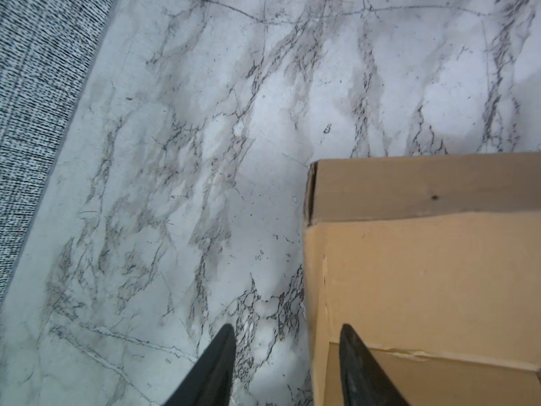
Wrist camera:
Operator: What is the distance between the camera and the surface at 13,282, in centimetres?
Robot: Depth: 27.7 cm.
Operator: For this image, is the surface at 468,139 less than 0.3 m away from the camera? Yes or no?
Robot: yes
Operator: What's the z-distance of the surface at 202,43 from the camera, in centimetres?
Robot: Its depth is about 22.4 cm.
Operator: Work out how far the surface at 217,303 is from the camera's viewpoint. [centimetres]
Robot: Depth: 20.8 cm.
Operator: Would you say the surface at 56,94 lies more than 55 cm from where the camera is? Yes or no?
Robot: no
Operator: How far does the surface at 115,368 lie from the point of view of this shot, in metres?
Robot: It's 0.234 m away.
